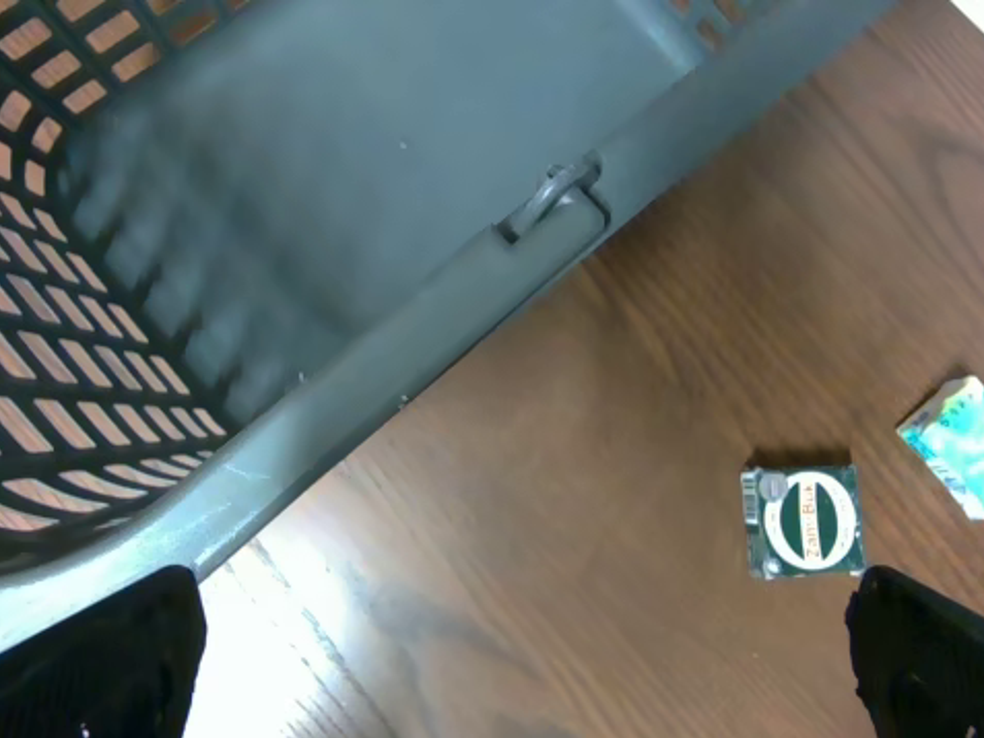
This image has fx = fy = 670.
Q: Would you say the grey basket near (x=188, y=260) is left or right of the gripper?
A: Left.
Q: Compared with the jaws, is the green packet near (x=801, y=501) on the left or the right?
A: Right.
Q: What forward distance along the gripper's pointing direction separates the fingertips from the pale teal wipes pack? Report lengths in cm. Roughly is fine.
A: 27 cm.
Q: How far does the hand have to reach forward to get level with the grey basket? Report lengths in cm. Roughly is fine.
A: 31 cm.
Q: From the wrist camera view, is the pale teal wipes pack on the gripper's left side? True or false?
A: False.
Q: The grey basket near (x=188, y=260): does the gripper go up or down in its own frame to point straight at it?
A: Down.
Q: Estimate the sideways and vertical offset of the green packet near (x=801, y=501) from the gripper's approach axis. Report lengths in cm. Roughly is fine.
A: 16 cm to the right, 16 cm down.
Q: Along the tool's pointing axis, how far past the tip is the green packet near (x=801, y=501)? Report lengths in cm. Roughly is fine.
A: 24 cm.
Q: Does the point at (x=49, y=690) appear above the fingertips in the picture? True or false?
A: False.
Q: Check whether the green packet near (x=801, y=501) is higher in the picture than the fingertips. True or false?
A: True.
